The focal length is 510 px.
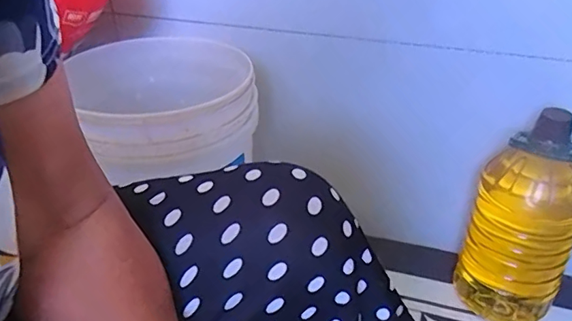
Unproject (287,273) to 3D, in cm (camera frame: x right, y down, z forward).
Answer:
(0.1, 8.8, 39.4)

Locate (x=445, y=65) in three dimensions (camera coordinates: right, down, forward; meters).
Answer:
(0.248, -0.148, 0.795)

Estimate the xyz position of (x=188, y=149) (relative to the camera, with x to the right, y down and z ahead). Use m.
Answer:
(-0.129, -0.014, 0.680)

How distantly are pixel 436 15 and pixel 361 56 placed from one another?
0.429 feet

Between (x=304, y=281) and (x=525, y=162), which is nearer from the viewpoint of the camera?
(x=304, y=281)

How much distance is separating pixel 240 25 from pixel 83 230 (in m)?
0.595

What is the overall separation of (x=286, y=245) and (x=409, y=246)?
0.643 meters

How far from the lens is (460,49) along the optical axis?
762 millimetres

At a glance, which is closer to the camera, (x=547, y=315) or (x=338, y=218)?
(x=338, y=218)

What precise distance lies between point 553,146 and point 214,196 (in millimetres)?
522

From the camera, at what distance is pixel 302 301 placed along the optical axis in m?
0.406

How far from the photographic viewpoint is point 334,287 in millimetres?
411

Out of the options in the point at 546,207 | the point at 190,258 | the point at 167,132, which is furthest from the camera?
the point at 546,207

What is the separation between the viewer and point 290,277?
15.57 inches

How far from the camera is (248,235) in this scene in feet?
1.282

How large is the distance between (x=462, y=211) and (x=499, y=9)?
35.6 centimetres

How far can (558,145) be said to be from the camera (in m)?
0.702

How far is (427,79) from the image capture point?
32.66 inches

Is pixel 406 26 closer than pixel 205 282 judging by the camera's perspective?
No

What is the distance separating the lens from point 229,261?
392mm

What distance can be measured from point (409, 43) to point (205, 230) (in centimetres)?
52.7

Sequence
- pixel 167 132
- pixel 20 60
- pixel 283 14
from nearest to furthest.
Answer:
pixel 20 60, pixel 167 132, pixel 283 14

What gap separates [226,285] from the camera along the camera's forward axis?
39.4 cm
